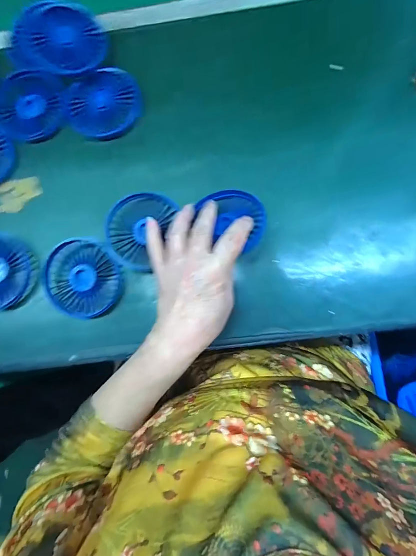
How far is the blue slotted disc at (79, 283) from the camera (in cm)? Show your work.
Edges: (43, 279), (124, 279)
Actual span ≈ 9.1 cm
Span in pixels = 124 − 43 = 81 px
Focal length ≈ 300 px
Depth = focal length × actual span ÷ span in pixels = 300 × 9.1 ÷ 81 = 33.7 cm
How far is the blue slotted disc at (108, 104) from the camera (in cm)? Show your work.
Edges: (64, 104), (142, 104)
Actual span ≈ 9.4 cm
Span in pixels = 142 − 64 = 78 px
Depth = focal length × actual span ÷ span in pixels = 300 × 9.4 ÷ 78 = 36.2 cm
